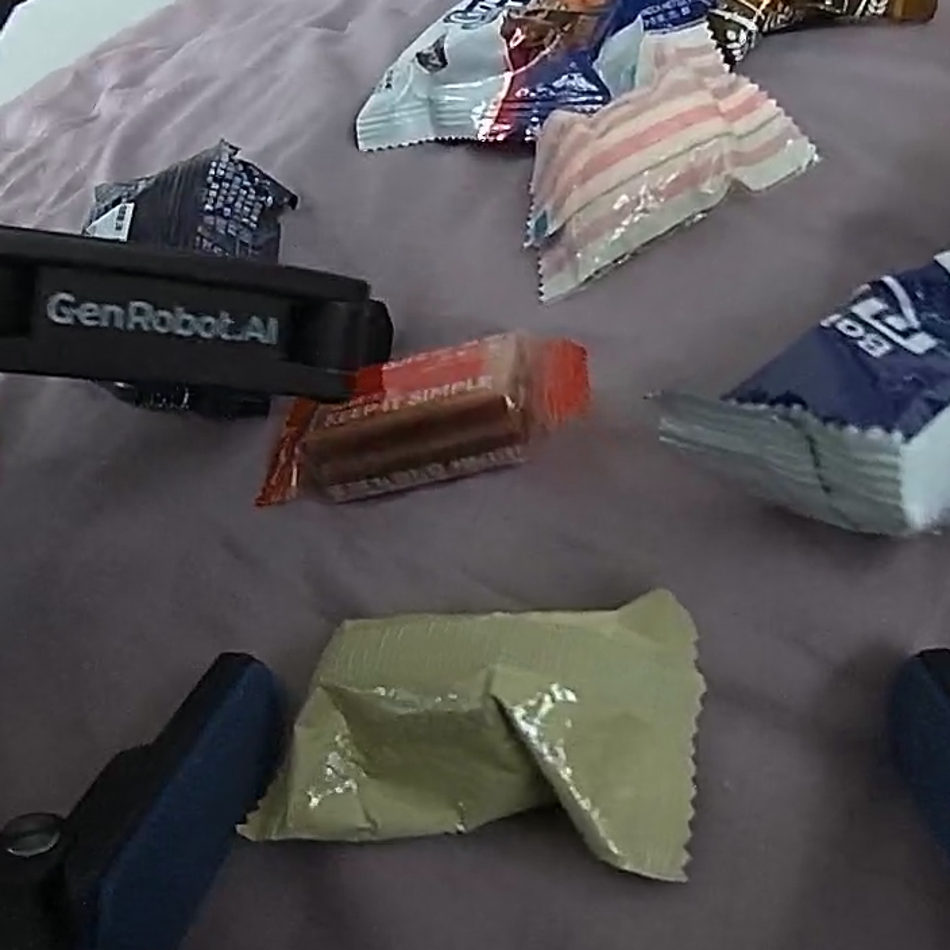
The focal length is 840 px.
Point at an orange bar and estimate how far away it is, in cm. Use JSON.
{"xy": [429, 429], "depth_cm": 14.0}
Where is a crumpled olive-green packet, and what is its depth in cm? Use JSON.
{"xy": [489, 742], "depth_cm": 9.3}
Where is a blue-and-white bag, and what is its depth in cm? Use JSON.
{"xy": [935, 351], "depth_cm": 10.9}
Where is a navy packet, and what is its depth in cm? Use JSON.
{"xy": [190, 203], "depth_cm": 17.0}
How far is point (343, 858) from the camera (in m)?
0.098
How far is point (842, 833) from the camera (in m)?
0.092
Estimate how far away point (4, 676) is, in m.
0.123
